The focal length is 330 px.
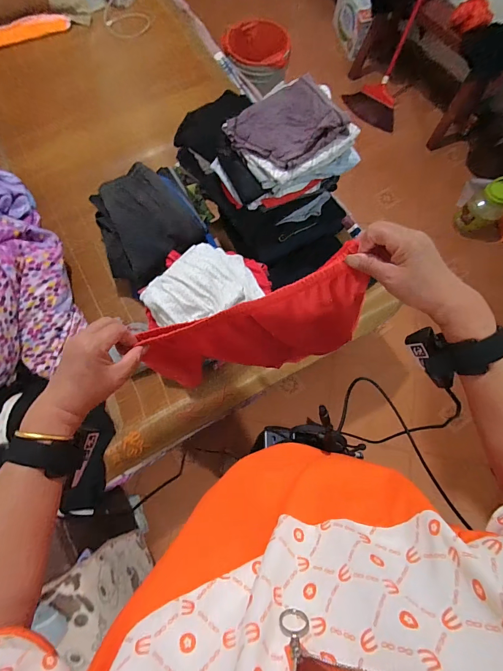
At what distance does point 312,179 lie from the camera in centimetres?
87.5

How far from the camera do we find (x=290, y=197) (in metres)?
0.883

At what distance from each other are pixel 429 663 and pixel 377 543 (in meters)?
0.083

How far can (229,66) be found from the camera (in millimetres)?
1333

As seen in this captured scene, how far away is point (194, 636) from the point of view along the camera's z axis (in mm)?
217

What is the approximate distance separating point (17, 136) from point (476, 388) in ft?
5.414

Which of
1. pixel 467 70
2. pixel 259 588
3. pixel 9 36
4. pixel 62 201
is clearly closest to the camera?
pixel 259 588

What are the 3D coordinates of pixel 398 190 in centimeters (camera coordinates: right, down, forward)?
(84.6, -83.9, 191.4)

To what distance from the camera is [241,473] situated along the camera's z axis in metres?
0.385

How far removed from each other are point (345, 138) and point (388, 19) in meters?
1.495

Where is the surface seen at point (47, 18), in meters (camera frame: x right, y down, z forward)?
(-0.840, -1.306, 1.368)

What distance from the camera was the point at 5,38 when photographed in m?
1.332

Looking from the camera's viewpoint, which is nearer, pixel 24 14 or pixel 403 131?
pixel 24 14

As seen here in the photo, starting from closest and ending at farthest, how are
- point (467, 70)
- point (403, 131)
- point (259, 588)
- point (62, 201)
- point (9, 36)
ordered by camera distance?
point (259, 588) → point (62, 201) → point (9, 36) → point (467, 70) → point (403, 131)

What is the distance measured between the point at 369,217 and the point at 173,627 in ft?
4.976

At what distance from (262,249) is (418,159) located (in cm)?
142.8

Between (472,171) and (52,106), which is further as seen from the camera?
(472,171)

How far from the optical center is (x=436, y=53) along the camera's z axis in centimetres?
163.4

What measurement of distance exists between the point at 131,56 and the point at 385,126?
130.3cm

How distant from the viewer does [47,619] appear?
726mm

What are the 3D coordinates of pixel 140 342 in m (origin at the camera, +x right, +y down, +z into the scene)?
(-0.136, 0.009, 0.409)

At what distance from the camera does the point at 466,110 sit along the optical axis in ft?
5.485

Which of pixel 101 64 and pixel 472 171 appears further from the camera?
pixel 472 171
